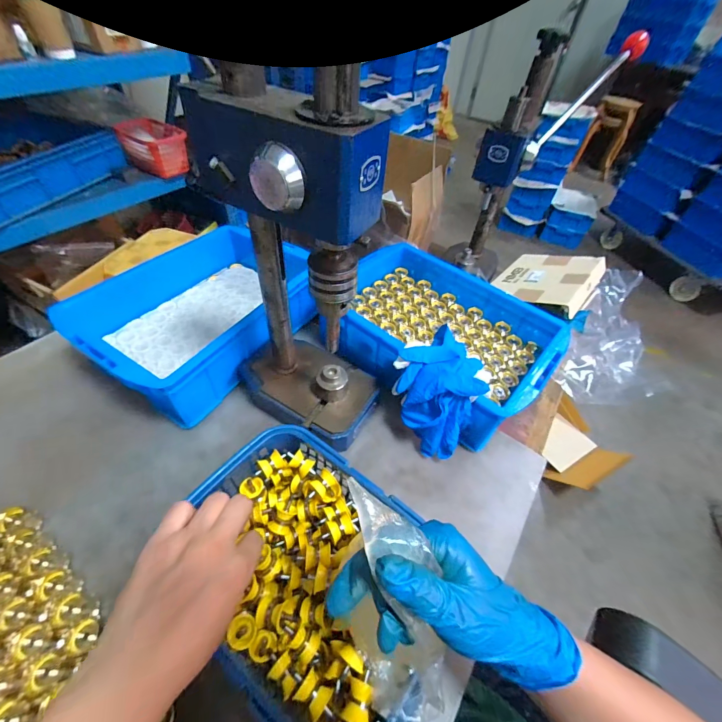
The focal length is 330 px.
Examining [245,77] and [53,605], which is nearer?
[245,77]

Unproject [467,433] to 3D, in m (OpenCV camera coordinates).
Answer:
(0.148, 0.100, 0.462)

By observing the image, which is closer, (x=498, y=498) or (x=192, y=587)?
(x=192, y=587)

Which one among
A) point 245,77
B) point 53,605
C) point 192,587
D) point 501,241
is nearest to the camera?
point 192,587

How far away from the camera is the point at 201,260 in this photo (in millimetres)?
626

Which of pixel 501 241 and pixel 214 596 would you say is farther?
pixel 501 241

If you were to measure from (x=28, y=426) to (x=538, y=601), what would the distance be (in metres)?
1.174

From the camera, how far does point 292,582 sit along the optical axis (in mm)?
305

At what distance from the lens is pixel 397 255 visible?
642 millimetres

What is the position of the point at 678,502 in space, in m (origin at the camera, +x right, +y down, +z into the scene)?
(0.998, 0.445, 1.050)

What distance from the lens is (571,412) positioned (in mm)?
1161

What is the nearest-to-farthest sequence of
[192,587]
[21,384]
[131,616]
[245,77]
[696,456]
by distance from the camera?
[131,616] → [192,587] → [245,77] → [21,384] → [696,456]

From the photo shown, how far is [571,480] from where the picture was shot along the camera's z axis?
1000 millimetres

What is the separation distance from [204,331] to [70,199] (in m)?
0.782

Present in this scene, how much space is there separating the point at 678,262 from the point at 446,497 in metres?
1.949

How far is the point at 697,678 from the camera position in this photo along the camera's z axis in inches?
13.39

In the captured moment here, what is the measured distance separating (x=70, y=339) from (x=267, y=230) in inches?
12.35

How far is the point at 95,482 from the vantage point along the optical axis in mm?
434

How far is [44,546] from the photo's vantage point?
357 millimetres

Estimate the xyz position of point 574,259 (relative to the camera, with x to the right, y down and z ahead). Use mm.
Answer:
(461, -220, 722)

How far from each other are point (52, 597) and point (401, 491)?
380mm

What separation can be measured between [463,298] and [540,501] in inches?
28.65

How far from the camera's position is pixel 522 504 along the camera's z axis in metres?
0.449
